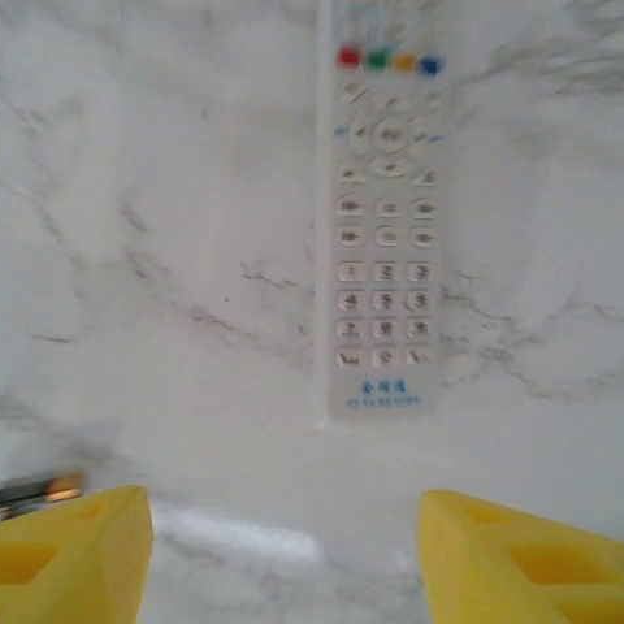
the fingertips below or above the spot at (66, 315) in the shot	below
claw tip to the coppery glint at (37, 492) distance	6.6 in
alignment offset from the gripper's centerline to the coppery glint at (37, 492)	4.2 in left, 3.4 in down
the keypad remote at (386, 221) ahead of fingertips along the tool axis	4.6 in
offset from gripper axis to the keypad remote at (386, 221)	1.4 in right, 1.0 in up
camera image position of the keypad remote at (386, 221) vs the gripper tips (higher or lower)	higher
